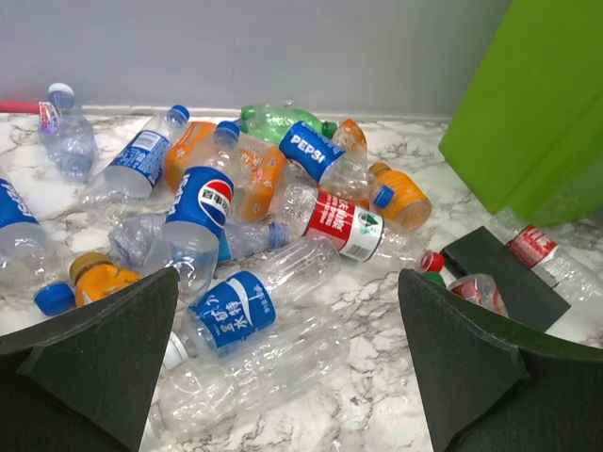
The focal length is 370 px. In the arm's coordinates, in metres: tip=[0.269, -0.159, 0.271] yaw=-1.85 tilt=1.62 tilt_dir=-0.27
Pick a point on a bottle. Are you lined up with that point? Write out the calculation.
Bottle: at (124, 184)
Spot straight below the gripper: (234, 438)
Gap right in the image ≈ -0.170 m
Gap up in the image ≈ 0.260 m
Image right, in the arm's axes = (cos(yaw), sin(yaw)) = (cos(-1.85), sin(-1.85)) = (-0.276, -0.961)
Image up, in the arm's axes = (-sin(yaw), cos(yaw)) = (0.961, -0.276)
Move = gap right × image right + gap up × image up = -0.170 × (-0.276, -0.961) + 0.260 × (0.961, -0.276) = (0.297, 0.092) m
Target = tip + move = (0.269, -0.159) + (0.297, 0.092) = (0.566, -0.067) m
Length of the move = √(0.297² + 0.092²) = 0.311 m
Lined up (within 0.02 m)? 0.311 ≥ 0.02, so no
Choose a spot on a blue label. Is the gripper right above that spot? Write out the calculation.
Blue label: at (304, 146)
Spot straight below the gripper: (234, 438)
Gap right in the image ≈ 0.045 m
Gap up in the image ≈ 0.339 m
Image right, in the arm's axes = (cos(yaw), sin(yaw)) = (cos(-1.85), sin(-1.85)) = (-0.276, -0.961)
Image up, in the arm's axes = (-sin(yaw), cos(yaw)) = (0.961, -0.276)
Move = gap right × image right + gap up × image up = 0.045 × (-0.276, -0.961) + 0.339 × (0.961, -0.276) = (0.313, -0.137) m
Target = tip + move = (0.269, -0.159) + (0.313, -0.137) = (0.582, -0.296) m
Length of the move = √(0.313² + (-0.137)²) = 0.342 m
Lined up (within 0.02 m)? 0.342 ≥ 0.02, so no
